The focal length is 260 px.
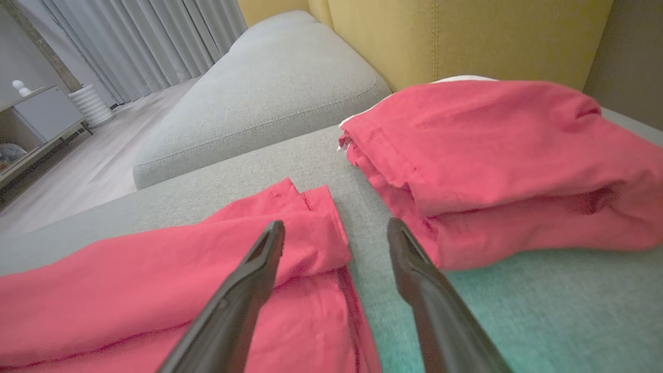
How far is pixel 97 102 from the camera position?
2474 mm

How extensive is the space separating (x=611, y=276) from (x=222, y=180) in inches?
10.95

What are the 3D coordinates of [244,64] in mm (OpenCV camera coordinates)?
(-258, -423, 748)

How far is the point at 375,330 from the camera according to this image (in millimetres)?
112

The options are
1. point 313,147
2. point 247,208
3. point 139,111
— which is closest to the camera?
point 247,208

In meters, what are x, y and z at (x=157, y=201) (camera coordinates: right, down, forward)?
(-0.173, -0.006, 0.252)

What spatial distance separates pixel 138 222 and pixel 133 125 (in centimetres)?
254.1

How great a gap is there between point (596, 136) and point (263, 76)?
594 millimetres

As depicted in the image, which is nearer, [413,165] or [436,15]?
[413,165]

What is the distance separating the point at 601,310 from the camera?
9.8 centimetres

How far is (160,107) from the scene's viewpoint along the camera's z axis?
2.35 m

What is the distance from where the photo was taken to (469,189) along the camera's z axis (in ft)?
0.36

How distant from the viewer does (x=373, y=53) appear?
0.58 metres

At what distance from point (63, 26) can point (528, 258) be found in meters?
4.32

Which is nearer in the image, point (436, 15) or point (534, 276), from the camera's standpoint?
point (534, 276)

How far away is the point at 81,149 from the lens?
2.04m

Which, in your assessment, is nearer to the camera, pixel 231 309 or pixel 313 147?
pixel 231 309

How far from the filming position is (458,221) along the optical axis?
111mm

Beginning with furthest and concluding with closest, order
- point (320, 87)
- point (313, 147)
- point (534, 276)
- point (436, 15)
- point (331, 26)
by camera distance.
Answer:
1. point (331, 26)
2. point (320, 87)
3. point (436, 15)
4. point (313, 147)
5. point (534, 276)

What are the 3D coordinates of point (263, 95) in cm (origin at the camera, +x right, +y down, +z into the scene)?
(-13.3, -22.0, 49.7)

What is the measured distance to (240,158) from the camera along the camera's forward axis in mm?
296

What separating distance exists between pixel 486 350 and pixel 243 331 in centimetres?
5.9

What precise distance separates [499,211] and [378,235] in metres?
0.06
